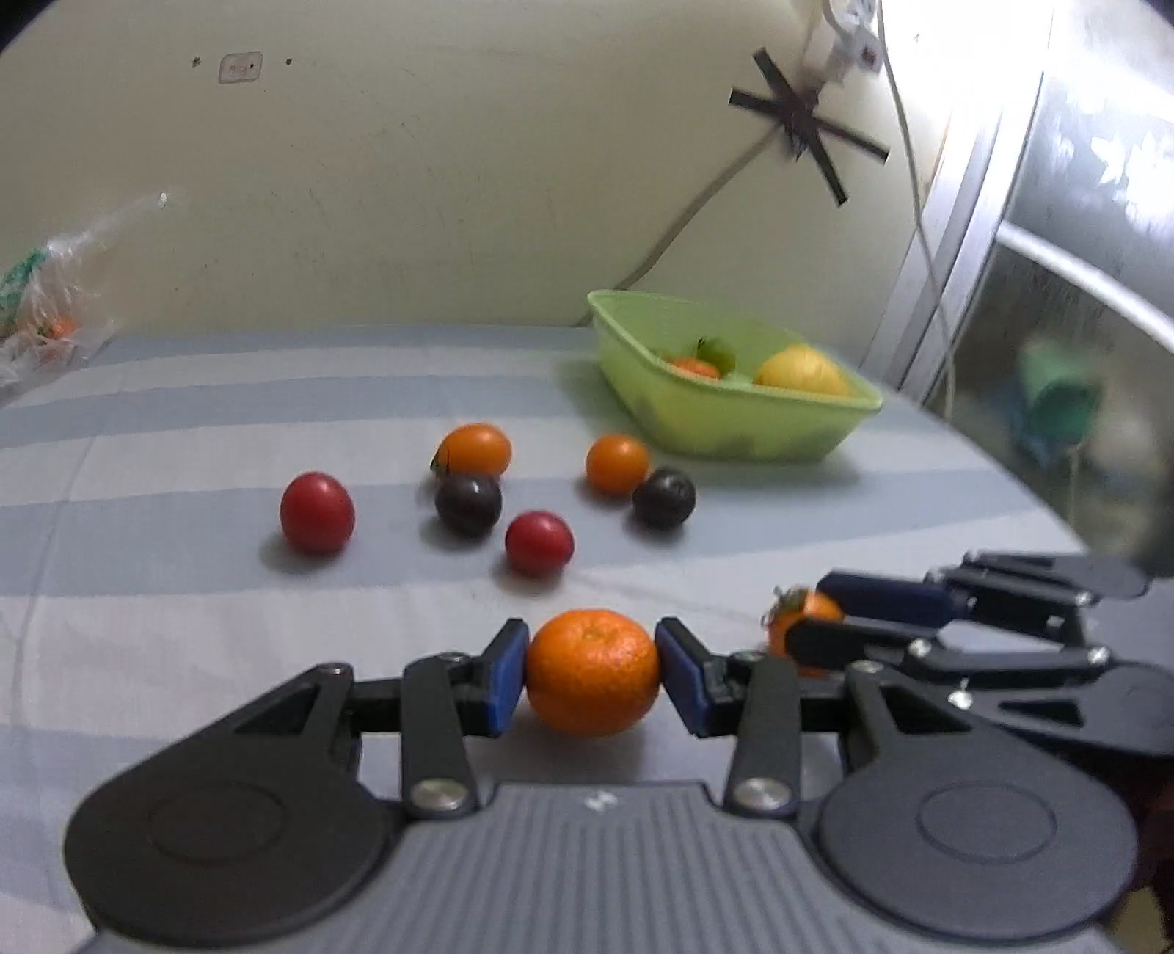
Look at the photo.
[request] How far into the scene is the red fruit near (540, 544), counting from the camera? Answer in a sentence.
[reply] The depth is 0.20m.
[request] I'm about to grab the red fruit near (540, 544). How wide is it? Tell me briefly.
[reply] Around 0.03m across.
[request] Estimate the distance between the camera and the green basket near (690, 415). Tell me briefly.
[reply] Approximately 0.29m.
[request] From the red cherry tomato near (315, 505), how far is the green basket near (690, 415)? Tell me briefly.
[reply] Roughly 0.20m.
